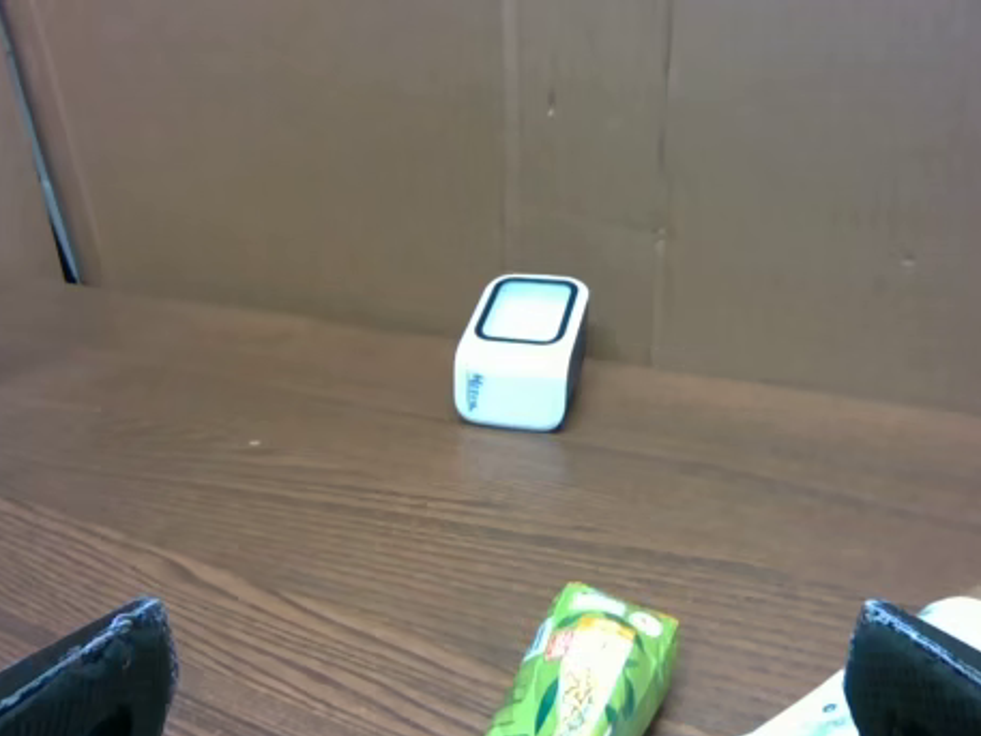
Is the separation between the green packet and the tool tip below 38 cm?
Yes.
